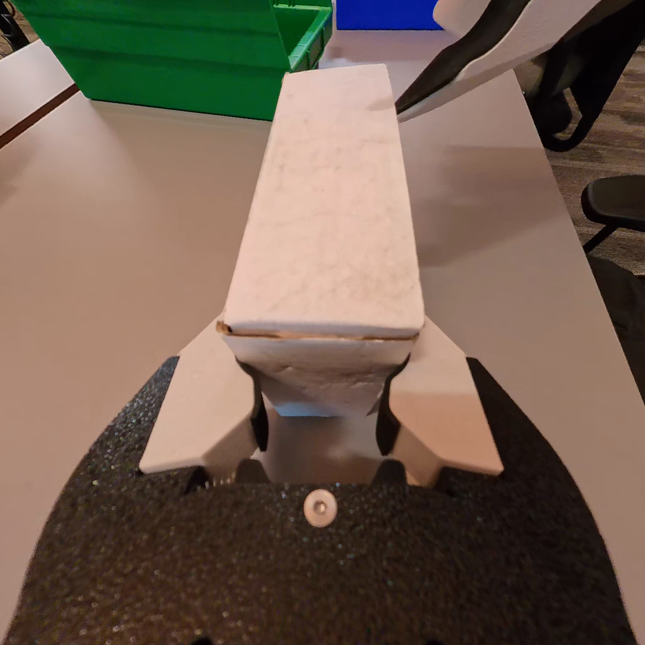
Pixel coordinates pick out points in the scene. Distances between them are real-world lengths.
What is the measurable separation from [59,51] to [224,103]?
0.19 metres

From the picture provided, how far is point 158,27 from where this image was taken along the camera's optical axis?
0.26m

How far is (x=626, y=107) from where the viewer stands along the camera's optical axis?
6.023 feet

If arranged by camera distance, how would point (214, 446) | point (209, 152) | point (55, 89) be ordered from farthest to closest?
point (55, 89) → point (209, 152) → point (214, 446)

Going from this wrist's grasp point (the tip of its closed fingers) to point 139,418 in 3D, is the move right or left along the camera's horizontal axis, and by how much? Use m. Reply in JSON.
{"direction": "left", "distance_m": 0.048}

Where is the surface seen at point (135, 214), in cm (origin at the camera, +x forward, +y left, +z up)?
(24.4, 16.8, 9.7)

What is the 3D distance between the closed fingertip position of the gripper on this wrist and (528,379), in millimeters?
140

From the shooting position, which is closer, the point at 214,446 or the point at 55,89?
the point at 214,446

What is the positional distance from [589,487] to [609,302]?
21.5 centimetres

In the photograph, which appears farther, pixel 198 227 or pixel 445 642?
pixel 198 227

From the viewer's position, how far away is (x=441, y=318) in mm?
192

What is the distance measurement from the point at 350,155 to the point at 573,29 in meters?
0.10

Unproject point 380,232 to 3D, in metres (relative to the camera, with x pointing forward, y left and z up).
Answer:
(0.080, -0.017, 0.027)

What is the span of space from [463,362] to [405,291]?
0.04 m

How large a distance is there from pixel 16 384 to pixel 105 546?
0.19 metres

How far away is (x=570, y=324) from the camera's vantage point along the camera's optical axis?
0.618 ft

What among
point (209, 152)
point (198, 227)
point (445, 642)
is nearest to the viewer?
point (445, 642)

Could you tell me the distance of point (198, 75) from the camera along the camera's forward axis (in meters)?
0.29

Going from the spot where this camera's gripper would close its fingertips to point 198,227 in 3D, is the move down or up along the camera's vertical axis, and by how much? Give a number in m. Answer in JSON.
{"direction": "up", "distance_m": 0.068}

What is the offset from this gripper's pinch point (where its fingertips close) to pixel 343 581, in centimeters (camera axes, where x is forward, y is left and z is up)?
(-11.1, -0.3, -5.4)

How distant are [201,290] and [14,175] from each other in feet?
0.85

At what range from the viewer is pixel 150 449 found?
6.3 centimetres

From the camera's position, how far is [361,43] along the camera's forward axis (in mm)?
451

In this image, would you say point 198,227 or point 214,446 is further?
point 198,227

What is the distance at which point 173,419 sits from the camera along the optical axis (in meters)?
0.07

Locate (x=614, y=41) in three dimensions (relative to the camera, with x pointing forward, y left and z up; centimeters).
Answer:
(69.2, -74.8, 71.8)

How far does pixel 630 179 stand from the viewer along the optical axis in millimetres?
327
